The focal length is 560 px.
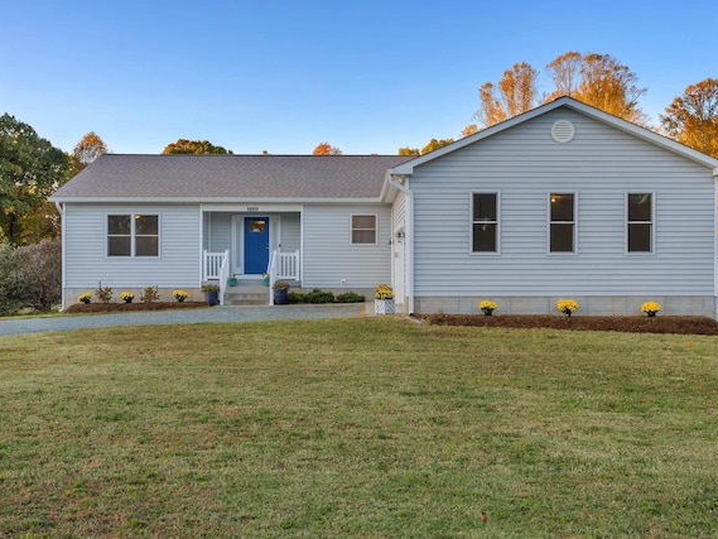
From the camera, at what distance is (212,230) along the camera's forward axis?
17.4 metres

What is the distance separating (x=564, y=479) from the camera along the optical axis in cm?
349

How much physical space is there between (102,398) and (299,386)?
1.90 meters

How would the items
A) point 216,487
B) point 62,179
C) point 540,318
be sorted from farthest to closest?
point 62,179, point 540,318, point 216,487

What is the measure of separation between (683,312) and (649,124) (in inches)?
923

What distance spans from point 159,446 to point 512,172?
990 centimetres

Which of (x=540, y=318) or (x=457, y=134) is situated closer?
(x=540, y=318)

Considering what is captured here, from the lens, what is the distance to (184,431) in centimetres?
444

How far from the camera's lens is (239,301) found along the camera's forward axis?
16210 mm

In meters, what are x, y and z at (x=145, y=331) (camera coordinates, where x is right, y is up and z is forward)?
(-3.86, -1.12, 10.24)

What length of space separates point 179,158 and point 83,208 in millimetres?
4473

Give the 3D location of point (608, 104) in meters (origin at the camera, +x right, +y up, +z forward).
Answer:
(13.69, 9.05, 30.43)

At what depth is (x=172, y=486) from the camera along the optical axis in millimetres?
3354

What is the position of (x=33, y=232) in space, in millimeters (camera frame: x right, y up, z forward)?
(-23334, 2623, 40647)

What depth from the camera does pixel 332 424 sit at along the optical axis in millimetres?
4603

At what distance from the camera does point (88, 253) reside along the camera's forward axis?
1642cm

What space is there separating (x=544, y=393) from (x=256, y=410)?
291 cm

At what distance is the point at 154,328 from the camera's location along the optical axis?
34.6ft

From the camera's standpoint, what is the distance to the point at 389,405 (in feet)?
17.1

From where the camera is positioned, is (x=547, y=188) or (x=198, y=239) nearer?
(x=547, y=188)

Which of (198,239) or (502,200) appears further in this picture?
(198,239)

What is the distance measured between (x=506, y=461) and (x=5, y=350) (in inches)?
305

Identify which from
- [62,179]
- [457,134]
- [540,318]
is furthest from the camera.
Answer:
[62,179]
